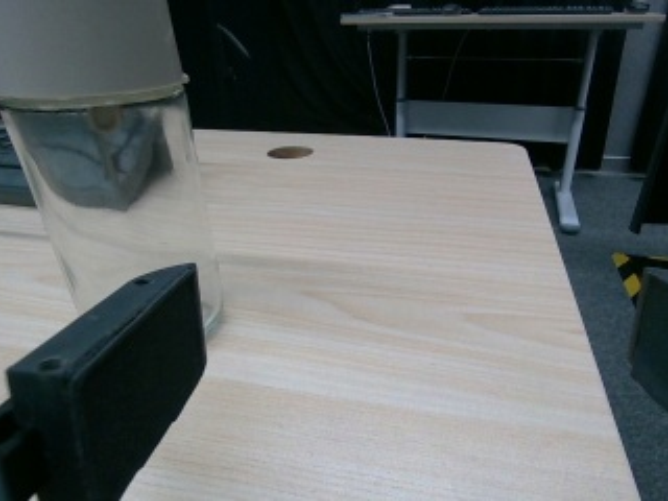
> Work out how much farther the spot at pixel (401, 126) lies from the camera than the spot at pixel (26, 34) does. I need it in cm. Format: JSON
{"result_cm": 189.7}
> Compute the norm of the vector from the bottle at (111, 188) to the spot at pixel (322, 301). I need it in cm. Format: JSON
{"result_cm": 11.6}
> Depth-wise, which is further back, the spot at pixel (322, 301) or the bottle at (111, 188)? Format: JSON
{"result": "spot at pixel (322, 301)"}
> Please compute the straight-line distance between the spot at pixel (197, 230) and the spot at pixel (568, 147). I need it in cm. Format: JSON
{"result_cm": 197.2}
